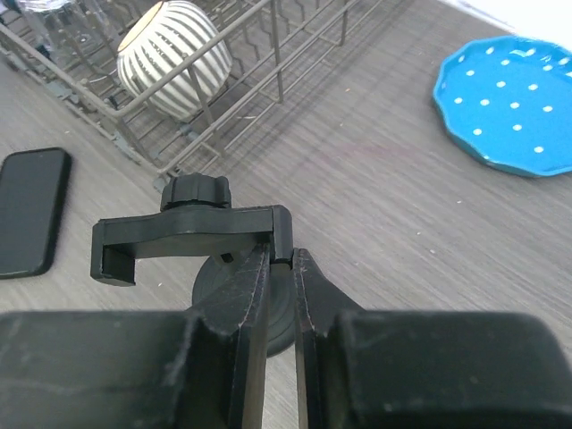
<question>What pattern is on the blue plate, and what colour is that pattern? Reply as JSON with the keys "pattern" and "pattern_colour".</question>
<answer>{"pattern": "polka dots", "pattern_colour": "white"}</answer>
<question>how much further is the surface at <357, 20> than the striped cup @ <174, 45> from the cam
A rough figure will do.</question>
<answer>Approx. 20 cm.</answer>
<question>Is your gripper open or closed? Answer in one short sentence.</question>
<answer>My gripper looks closed.</answer>
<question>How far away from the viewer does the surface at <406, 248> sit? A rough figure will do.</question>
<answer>Approx. 34 cm.</answer>
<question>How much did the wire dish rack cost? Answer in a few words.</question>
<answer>Can't tell from the photo.</answer>
